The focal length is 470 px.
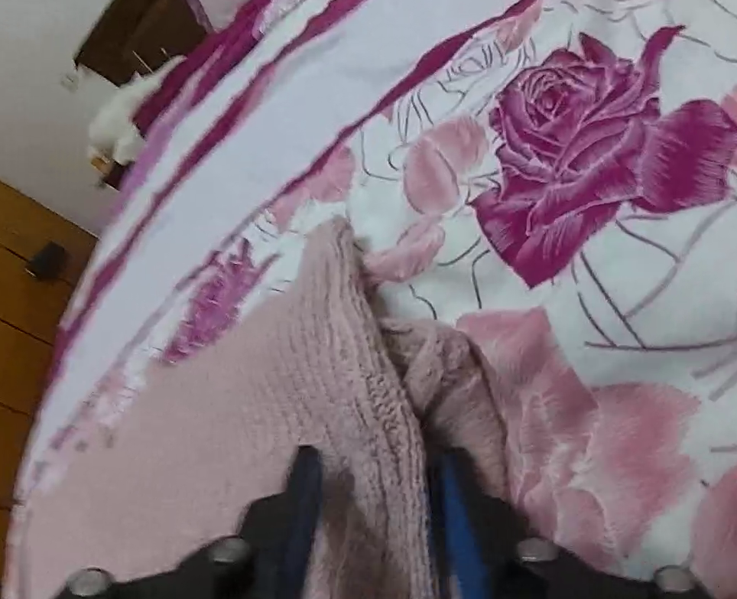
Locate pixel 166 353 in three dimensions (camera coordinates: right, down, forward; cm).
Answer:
(-13.2, 3.3, 28.6)

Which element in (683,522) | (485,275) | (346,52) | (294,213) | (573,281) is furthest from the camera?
(346,52)

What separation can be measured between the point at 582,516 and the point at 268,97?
1.345 feet

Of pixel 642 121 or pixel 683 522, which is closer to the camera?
pixel 683 522

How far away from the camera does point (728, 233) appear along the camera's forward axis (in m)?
0.075

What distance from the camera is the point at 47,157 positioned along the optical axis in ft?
6.466

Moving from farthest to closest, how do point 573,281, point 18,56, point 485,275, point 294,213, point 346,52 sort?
point 18,56, point 346,52, point 294,213, point 485,275, point 573,281

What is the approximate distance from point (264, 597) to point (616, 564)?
6.6 centimetres

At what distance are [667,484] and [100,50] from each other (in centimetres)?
226.9

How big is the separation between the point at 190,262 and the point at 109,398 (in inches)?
5.37

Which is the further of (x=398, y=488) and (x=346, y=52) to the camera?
(x=346, y=52)

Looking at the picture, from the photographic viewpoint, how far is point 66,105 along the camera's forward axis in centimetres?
179.3

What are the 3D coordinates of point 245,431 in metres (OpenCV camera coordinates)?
(-0.046, 0.048, 0.166)

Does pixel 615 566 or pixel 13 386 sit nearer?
pixel 615 566

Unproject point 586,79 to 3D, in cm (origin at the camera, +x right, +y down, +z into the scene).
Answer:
(6.9, -7.2, 12.7)

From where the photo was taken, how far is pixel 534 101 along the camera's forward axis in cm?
14.2

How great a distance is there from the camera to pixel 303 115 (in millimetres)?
305

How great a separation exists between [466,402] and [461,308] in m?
0.028

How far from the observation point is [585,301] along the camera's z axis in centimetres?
9.9

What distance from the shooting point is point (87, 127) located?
1912 mm

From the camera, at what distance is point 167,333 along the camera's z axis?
29.9 cm

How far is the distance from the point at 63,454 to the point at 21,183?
7.971ft

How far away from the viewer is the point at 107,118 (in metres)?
1.686
